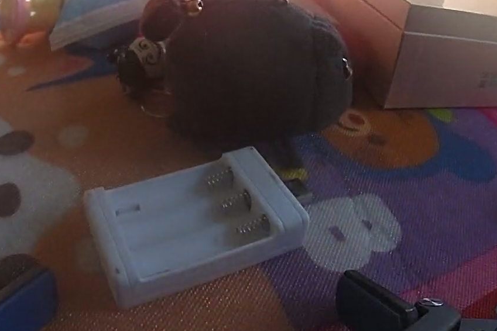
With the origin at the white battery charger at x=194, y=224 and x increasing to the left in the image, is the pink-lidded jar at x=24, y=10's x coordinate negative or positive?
positive
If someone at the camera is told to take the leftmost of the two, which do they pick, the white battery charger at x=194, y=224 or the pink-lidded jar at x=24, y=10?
the pink-lidded jar
